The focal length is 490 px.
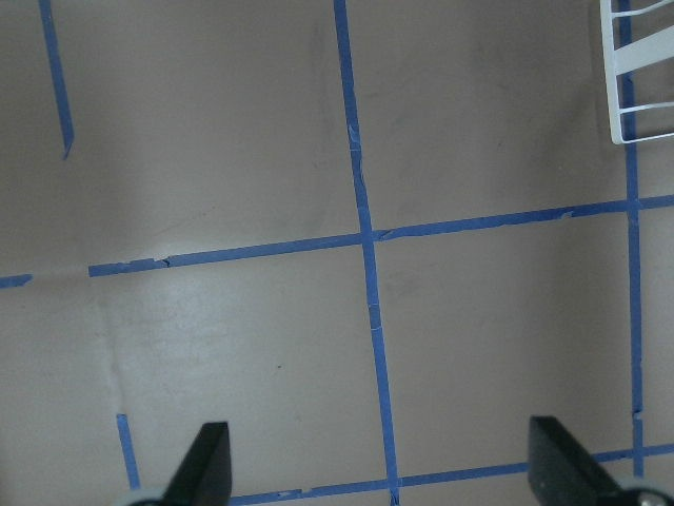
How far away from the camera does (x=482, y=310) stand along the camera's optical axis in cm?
44.7

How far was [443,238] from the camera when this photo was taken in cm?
43.6

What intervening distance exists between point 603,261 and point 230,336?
345 millimetres

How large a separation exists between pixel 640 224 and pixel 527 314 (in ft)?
0.421

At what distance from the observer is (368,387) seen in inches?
17.97

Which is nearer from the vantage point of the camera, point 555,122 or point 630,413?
point 555,122

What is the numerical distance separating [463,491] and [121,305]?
0.368m

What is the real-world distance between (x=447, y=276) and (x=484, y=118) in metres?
0.141

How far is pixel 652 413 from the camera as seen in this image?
1.520 ft

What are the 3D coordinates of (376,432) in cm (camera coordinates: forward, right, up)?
(46.3, 3.5, -17.0)

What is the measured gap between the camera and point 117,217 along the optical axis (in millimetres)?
430

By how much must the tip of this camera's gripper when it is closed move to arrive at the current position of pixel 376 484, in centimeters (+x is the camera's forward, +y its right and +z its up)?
(31.1, 2.4, -16.5)

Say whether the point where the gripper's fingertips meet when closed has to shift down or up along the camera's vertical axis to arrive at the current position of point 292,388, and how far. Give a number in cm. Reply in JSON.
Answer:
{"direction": "down", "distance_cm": 6.8}

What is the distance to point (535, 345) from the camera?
17.80 inches

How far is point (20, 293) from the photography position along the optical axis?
0.439 metres

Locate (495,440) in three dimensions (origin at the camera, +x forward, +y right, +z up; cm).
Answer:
(46.6, 14.9, -17.8)

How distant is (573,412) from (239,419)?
31.5cm

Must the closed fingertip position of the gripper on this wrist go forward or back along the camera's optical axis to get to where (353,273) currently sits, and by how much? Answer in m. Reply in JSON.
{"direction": "forward", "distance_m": 0.280}

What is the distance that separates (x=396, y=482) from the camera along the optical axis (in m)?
0.471

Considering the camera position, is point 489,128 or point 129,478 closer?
point 489,128

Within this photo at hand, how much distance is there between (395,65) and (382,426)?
325 mm

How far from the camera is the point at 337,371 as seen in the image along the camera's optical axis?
17.86 inches

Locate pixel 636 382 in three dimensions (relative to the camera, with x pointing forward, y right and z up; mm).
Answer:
(459, 280, -121)

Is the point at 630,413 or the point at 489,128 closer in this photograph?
the point at 489,128

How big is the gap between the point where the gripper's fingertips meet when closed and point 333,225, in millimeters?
286
